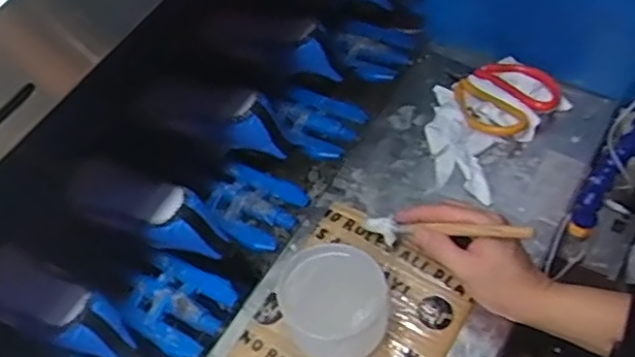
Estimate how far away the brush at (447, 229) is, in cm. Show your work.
Edge pixels: (368, 231), (534, 232)
Actual size across the view ~ 15.3 cm
Apparent size = sqrt((534 - 368)**2 + (232 - 231)**2) = 166 px
Focal length ~ 660 px
Depth = focal length * actual size / apparent size = 660 * 15.3 / 166 = 60.8 cm
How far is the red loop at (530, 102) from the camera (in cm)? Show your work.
Edge pixels: (484, 65), (556, 108)
Actual size across the view ~ 9.8 cm
Apparent size = sqrt((556 - 484)**2 + (108 - 65)**2) = 84 px
Depth = focal length * actual size / apparent size = 660 * 9.8 / 84 = 77.0 cm
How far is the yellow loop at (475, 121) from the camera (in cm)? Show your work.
Edge pixels: (454, 88), (525, 130)
Actual size across the view ~ 9.4 cm
Apparent size = sqrt((525 - 454)**2 + (130 - 88)**2) = 82 px
Depth = focal length * actual size / apparent size = 660 * 9.4 / 82 = 75.7 cm
